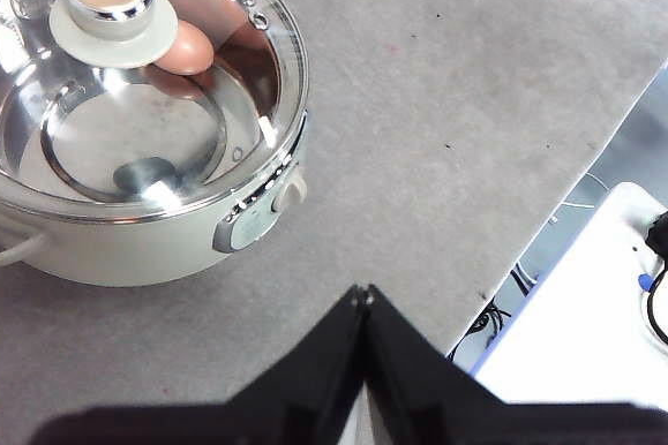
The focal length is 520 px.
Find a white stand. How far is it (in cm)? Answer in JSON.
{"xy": [608, 323], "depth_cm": 51.5}
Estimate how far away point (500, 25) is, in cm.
64.9
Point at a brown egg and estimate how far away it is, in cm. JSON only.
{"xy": [187, 47], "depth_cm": 42.0}
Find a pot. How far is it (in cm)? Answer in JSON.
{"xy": [148, 248], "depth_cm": 32.6}
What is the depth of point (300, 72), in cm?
38.4
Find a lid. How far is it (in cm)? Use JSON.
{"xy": [159, 140], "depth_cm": 44.0}
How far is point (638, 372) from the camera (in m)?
0.500
